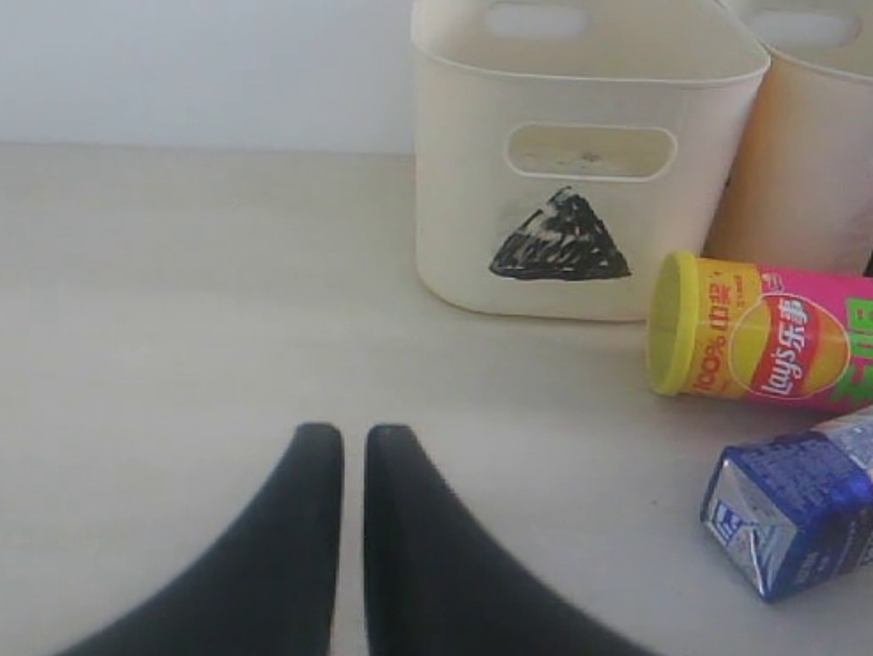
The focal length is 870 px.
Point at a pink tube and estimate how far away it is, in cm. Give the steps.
Pixel: (794, 335)
Opposite edges: (786, 403), (799, 271)
Span in the image = √((799 - 786)² + (403 - 271)²) = 133 px
True span ≈ 6.1 cm
Depth = focal length · true span / span in the image = 870 · 6.1 / 133 = 39.9 cm
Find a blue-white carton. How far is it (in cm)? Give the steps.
Pixel: (831, 494)
Opposite edges: (810, 431), (852, 569)
Span in the image = √((852 - 810)² + (569 - 431)²) = 144 px
True span ≈ 5.2 cm
Depth = focal length · true span / span in the image = 870 · 5.2 / 144 = 31.4 cm
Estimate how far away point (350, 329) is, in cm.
48.2
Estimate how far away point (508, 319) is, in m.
0.494
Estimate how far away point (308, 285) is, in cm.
52.0
